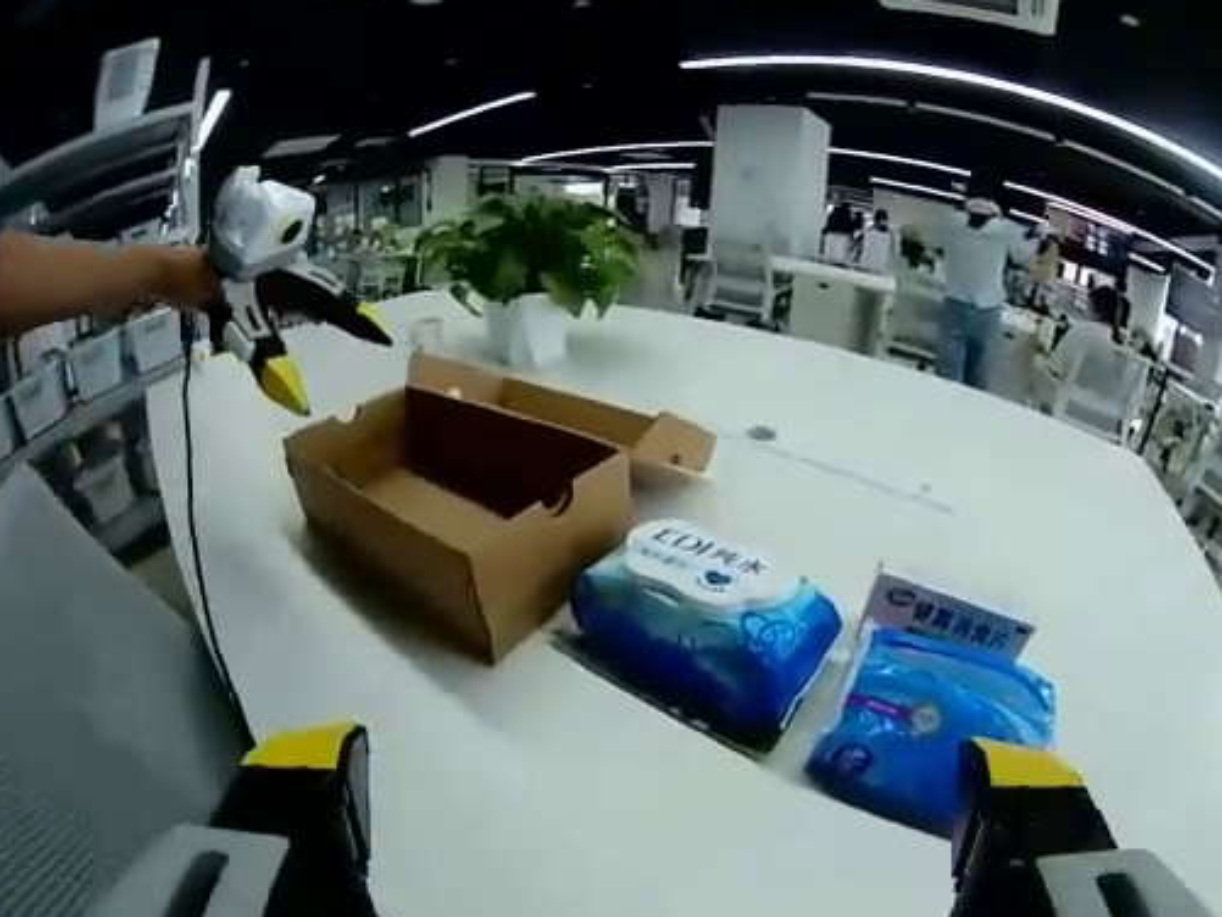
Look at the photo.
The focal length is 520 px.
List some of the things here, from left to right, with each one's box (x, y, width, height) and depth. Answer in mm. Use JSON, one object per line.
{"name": "brown cardboard box", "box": [285, 385, 347, 278], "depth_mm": 438}
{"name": "brown cardboard box", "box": [407, 354, 308, 119], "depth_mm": 400}
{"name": "green potted plant", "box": [417, 195, 222, 171], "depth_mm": 714}
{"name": "blue plastic package", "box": [573, 519, 268, 230], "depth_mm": 264}
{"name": "gray mesh office chair", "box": [700, 239, 78, 88], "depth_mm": 3321}
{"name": "blue plastic package", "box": [807, 629, 249, 208], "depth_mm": 223}

